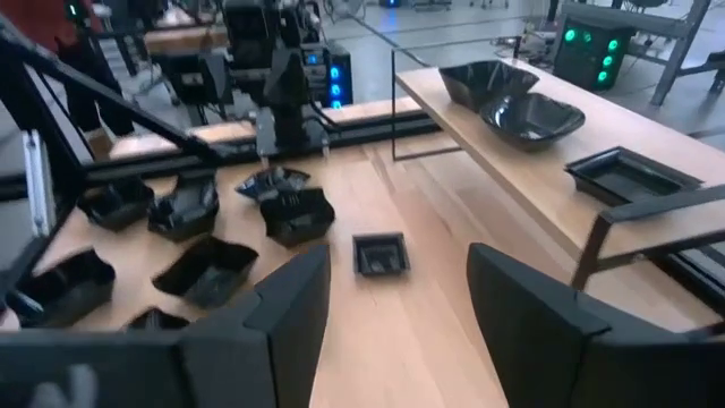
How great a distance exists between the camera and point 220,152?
2.079 ft

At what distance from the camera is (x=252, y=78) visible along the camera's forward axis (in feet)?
1.51

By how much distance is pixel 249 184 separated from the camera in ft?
1.81

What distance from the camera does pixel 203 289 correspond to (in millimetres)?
415

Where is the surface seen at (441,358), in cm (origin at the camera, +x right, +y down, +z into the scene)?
(7.3, 14.1, 33.6)

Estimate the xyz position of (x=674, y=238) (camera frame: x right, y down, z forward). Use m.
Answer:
(0.189, 0.021, 0.220)

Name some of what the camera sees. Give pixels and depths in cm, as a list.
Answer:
- small square plate (380, 254): 44.1 cm

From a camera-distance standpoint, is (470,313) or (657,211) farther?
(470,313)

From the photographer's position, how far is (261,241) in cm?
48.1

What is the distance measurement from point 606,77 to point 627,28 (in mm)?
365

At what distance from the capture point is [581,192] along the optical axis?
0.28 meters

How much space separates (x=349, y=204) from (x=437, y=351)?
0.828 feet

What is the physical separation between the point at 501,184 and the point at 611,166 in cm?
8.3

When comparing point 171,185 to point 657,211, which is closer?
point 657,211

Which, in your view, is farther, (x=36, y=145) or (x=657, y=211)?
(x=36, y=145)

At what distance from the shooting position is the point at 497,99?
0.37 m

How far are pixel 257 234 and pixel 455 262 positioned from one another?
0.26 m

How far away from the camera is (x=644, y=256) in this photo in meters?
0.22
